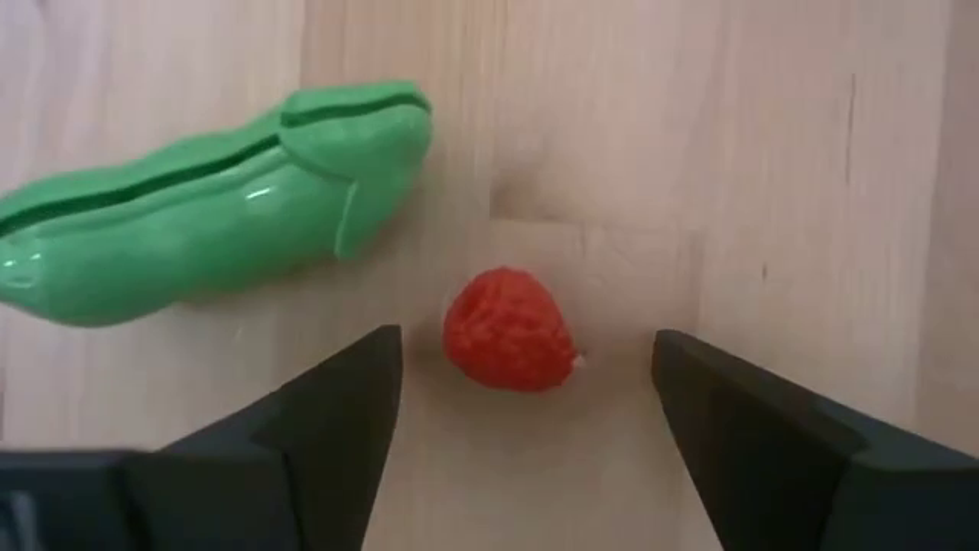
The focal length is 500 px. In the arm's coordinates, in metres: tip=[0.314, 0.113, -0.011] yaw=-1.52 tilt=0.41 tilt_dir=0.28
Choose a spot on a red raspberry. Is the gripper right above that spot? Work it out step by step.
Red raspberry: pixel (508, 345)
Going straight down, the gripper lands at: (535, 355)
Offset right in the picture ≈ -0.005 m
Offset up in the picture ≈ 0.004 m
Picture right, in the arm's axes = (cos(yaw), sin(yaw)) = (cos(-1.52), sin(-1.52)) = (0.051, -0.999)
Picture up, in the arm's axes = (-sin(yaw), cos(yaw)) = (0.999, 0.051)
Move = offset right · picture right + offset up · picture up = -0.005 · (0.051, -0.999) + 0.004 · (0.999, 0.051) = (0.004, 0.005) m
Goal = tip + move = (0.314, 0.113) + (0.004, 0.005) = (0.318, 0.118) m
Distance to move = √(0.004² + 0.005²) = 0.006 m
Lined up (within 0.02 m)? 0.006 < 0.02, so yes
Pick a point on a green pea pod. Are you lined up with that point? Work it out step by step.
Green pea pod: pixel (164, 228)
Going straight down, the gripper lands at: (535, 355)
Offset right in the picture ≈ -0.068 m
Offset up in the picture ≈ 0.025 m
Picture right, in the arm's axes = (cos(yaw), sin(yaw)) = (cos(-1.52), sin(-1.52)) = (0.051, -0.999)
Picture up, in the arm's axes = (-sin(yaw), cos(yaw)) = (0.999, 0.051)
Move = offset right · picture right + offset up · picture up = -0.068 · (0.051, -0.999) + 0.025 · (0.999, 0.051) = (0.022, 0.069) m
Goal = tip + move = (0.314, 0.113) + (0.022, 0.069) = (0.336, 0.182) m
Distance to move = √(0.022² + 0.069²) = 0.072 m
Lined up (within 0.02 m)? 0.072 ≥ 0.02, so no
